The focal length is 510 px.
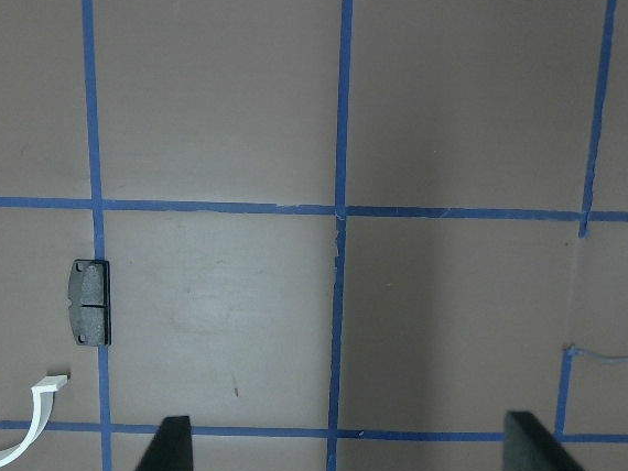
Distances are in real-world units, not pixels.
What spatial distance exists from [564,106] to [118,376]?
519 millimetres

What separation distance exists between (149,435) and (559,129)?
51.8cm

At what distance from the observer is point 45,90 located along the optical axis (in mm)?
480

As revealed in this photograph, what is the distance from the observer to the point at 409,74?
19.05 inches

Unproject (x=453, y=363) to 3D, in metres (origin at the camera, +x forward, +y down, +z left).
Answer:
(0.530, 0.133, -0.144)

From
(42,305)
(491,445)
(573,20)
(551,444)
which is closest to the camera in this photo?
(551,444)

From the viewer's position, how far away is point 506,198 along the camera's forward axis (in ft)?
1.654

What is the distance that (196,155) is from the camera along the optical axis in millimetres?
492

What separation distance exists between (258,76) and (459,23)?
0.193 meters

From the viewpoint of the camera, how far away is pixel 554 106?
491 millimetres

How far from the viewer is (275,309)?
20.38 inches

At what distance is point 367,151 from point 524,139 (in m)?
0.152

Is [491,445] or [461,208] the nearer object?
[461,208]

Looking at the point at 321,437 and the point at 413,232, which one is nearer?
the point at 413,232

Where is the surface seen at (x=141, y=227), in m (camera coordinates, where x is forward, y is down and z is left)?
(0.502, -0.008, 0.170)

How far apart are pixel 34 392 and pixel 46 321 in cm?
7.0

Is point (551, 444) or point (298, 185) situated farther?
point (298, 185)

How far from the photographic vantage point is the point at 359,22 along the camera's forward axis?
0.476 meters

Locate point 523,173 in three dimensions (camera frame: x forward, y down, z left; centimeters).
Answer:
(50.1, -6.0, -20.4)

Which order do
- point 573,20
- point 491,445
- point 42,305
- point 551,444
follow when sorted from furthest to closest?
1. point 491,445
2. point 42,305
3. point 573,20
4. point 551,444

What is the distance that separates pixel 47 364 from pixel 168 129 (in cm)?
27.5

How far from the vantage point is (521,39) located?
0.481 m

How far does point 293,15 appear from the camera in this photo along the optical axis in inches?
18.65
